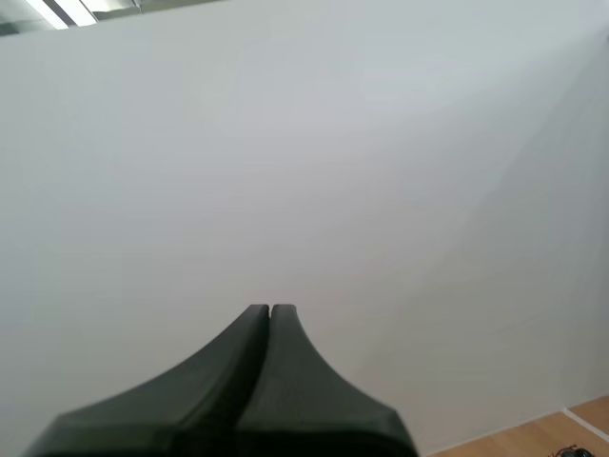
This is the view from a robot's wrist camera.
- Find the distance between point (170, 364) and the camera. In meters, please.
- About 0.561 metres from the camera.
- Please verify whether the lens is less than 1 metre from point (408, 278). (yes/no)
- yes
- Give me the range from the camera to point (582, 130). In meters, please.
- Point (582, 130) sits about 0.635 metres away.
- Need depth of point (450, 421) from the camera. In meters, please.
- That's 0.620 metres.
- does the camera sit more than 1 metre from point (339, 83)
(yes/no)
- no
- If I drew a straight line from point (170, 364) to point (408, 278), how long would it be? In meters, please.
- Roughly 0.394 metres in a straight line.
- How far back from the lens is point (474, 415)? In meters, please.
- About 0.625 metres.
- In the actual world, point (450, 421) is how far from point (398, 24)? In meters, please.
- My estimate is 0.651 metres.
